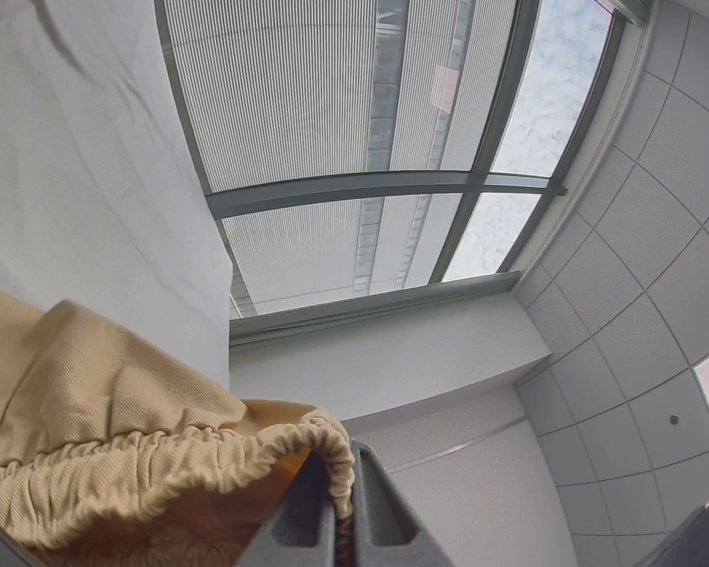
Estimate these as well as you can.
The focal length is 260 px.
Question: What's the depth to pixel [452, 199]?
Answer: The photo places pixel [452, 199] at a depth of 1.70 meters.

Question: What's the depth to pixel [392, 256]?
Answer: The photo places pixel [392, 256] at a depth of 1.95 meters.

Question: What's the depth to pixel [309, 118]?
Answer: The photo places pixel [309, 118] at a depth of 1.13 meters.

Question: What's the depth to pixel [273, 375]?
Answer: The photo places pixel [273, 375] at a depth of 1.79 meters.

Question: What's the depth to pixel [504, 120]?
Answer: The photo places pixel [504, 120] at a depth of 1.33 meters.

